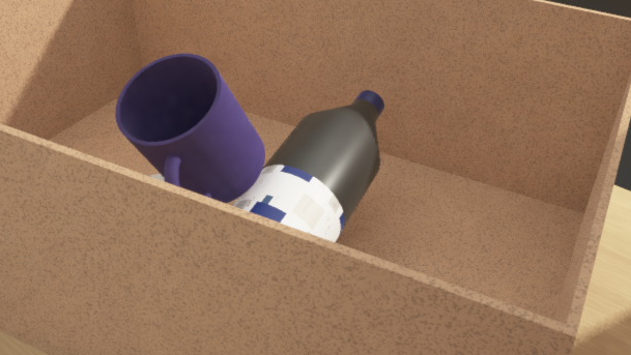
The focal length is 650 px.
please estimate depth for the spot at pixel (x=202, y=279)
384 mm
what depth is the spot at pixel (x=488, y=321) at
294 mm
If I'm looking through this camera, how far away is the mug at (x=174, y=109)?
546 mm
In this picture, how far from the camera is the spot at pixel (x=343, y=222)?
555 mm
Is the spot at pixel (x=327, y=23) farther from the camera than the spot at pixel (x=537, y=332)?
yep
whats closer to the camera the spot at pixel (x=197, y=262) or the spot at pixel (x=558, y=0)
the spot at pixel (x=197, y=262)
